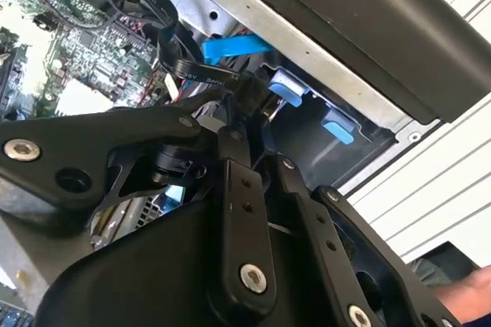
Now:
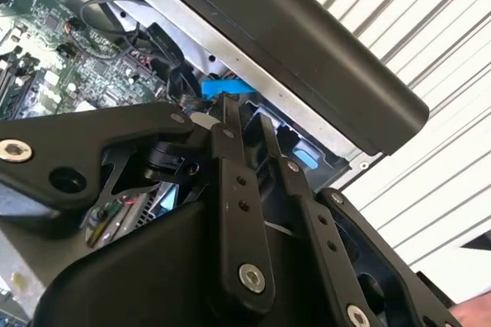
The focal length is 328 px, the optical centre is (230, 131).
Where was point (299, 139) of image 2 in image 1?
[329, 109]
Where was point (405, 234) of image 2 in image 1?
[434, 203]
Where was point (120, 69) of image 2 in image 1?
[109, 40]
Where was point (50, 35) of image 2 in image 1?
[25, 5]
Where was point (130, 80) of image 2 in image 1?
[122, 51]
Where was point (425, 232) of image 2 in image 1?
[456, 199]
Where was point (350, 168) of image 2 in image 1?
[396, 141]
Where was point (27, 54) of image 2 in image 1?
[3, 29]
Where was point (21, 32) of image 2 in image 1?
out of view
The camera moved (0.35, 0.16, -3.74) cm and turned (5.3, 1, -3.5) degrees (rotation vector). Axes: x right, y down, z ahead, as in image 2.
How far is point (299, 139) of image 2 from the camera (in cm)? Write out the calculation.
Same point in image 1: (329, 109)
Lens distortion: small
Corrected for the turn = (329, 109) rotated by (-5.3, -1, 3.5) degrees = (323, 145)
Shift in x = 323 - 299 = 24 px
Pixels from centre = 323 - 230 = 93 px
Depth = (focal length * move right - pixels from centre * move ahead) / shift = (328 * 0.35 - 93 * (-3.74)) / 24 = (114.8 - (-347.82)) / 24 = 462.62 / 24 = 19.3 cm
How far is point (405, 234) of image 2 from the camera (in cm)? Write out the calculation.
Same point in image 1: (434, 203)
Lens distortion: small
Corrected for the turn = (434, 203) rotated by (-5.3, -1, 3.5) degrees = (426, 247)
Shift in x = 426 - 405 = 21 px
Pixels from centre = 426 - 230 = 196 px
Depth = (focal length * move right - pixels from centre * move ahead) / shift = (328 * 0.35 - 196 * (-3.74)) / 21 = (114.8 - (-733.04)) / 21 = 847.84 / 21 = 40.4 cm
